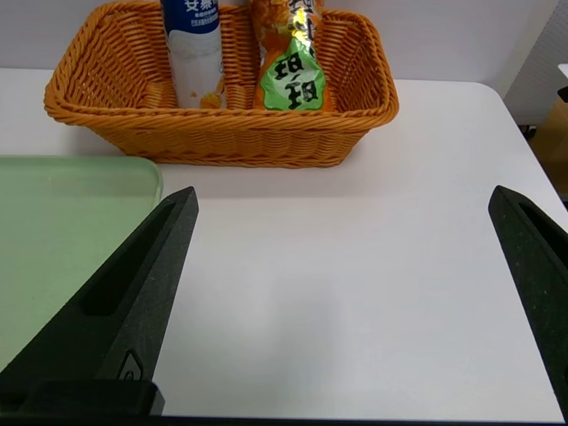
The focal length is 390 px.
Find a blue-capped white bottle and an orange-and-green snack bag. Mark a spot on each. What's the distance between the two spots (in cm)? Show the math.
Blue-capped white bottle: at (191, 45), depth ~ 33.0 cm
Orange-and-green snack bag: at (289, 58), depth ~ 35.5 cm
Gap across the image ~ 8.3 cm
Depth gap = 35.5 - 33.0 = 2.5 cm
Straight-line distance = sqrt(gap across the image**2 + depth gap**2) = sqrt(8.3**2 + 2.5**2) = 8.7 cm
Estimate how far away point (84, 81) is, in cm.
34.9
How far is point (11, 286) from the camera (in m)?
0.294
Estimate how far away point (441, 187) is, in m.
0.400
